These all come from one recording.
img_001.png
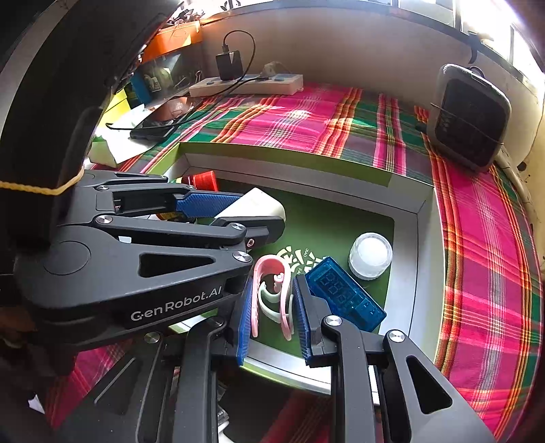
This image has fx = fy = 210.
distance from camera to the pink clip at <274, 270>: 0.12 meters
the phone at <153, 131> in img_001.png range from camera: 0.27 meters
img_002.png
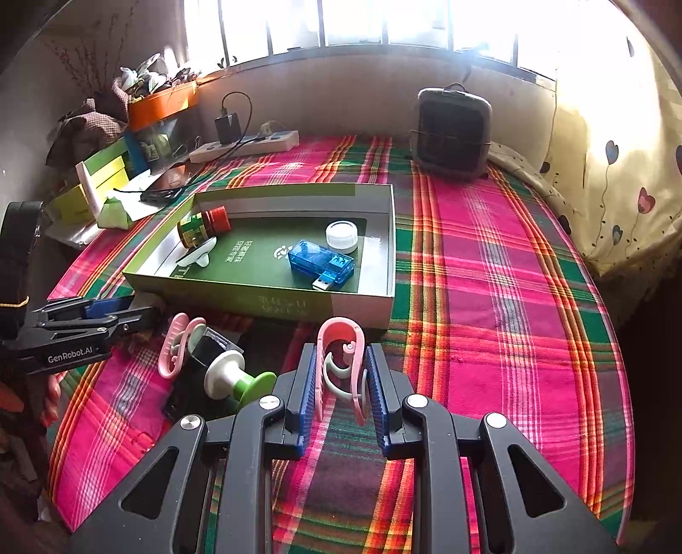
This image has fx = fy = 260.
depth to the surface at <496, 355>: 0.15 meters
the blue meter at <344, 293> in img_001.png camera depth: 0.11 meters
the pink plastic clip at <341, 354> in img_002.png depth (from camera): 0.12 meters
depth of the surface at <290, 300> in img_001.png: 0.11 meters
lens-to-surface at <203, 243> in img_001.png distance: 0.08 meters
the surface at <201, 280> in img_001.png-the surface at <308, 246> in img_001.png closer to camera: the surface at <201, 280> in img_001.png
